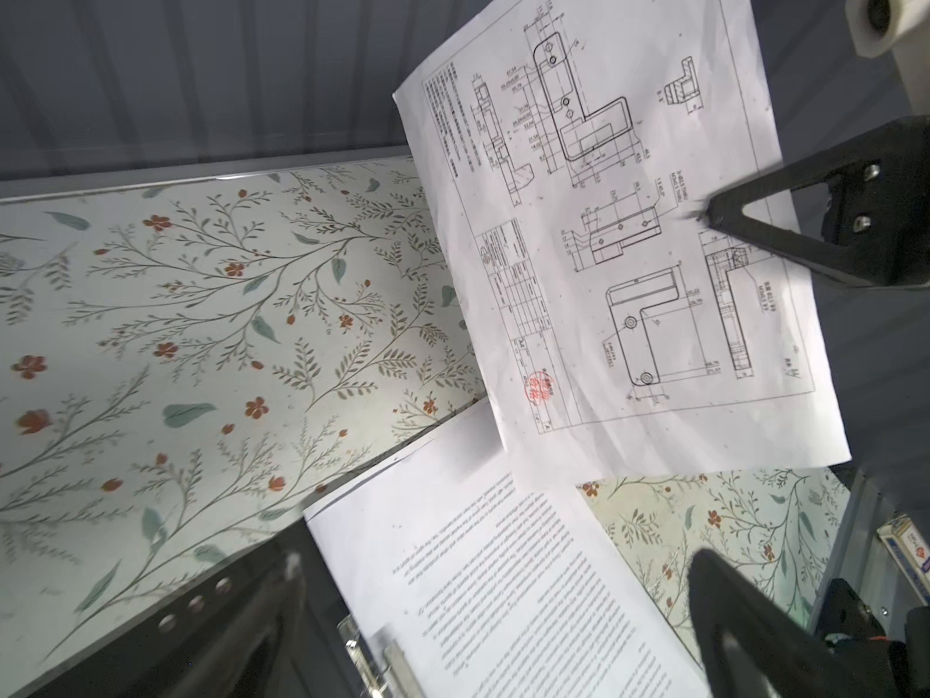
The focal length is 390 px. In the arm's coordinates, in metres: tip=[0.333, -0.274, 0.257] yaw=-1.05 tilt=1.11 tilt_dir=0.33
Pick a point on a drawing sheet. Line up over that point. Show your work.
Drawing sheet: at (585, 112)
Going straight down, the gripper lands at: (373, 622)
Gap right in the picture ≈ 0.055 m
Gap up in the picture ≈ 0.227 m
Picture right, in the arm's axes = (cos(yaw), sin(yaw)) = (cos(-1.05), sin(-1.05)) = (0.498, -0.867)
Picture up, in the arm's axes = (-sin(yaw), cos(yaw)) = (0.867, 0.498)
Move = gap right · picture right + gap up · picture up = 0.055 · (0.498, -0.867) + 0.227 · (0.867, 0.498) = (0.224, 0.065) m
Target = tip + move = (0.333, -0.274) + (0.224, 0.065) = (0.557, -0.209) m
Length of the move = √(0.224² + 0.065²) = 0.233 m
Lined up before moving (within 0.02 m)? 0.233 ≥ 0.02, so no
